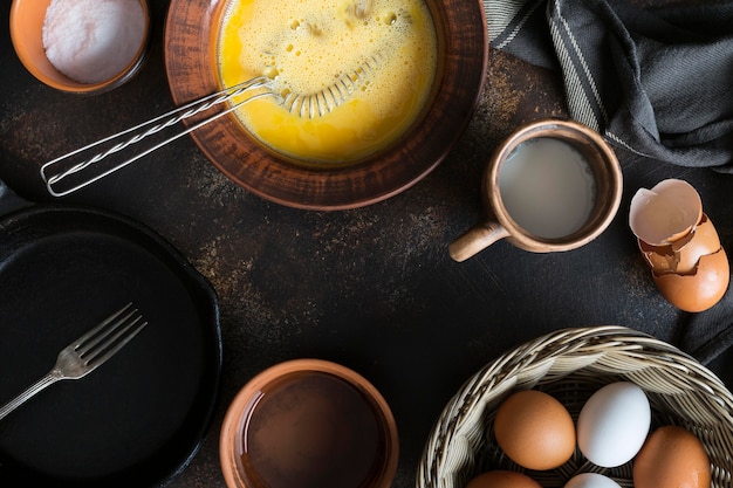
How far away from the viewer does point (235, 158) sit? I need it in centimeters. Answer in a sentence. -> Measured from the camera, point (235, 158) is 70.8 centimeters away.
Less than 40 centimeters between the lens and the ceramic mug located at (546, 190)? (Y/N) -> N.
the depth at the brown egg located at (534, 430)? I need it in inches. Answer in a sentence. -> The distance from the camera to the brown egg located at (534, 430) is 27.4 inches.
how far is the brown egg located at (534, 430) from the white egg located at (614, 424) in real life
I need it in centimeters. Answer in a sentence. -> The straight-line distance between the white egg located at (614, 424) and the brown egg located at (534, 430) is 5.0 centimeters.
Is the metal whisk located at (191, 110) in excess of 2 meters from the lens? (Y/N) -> N.
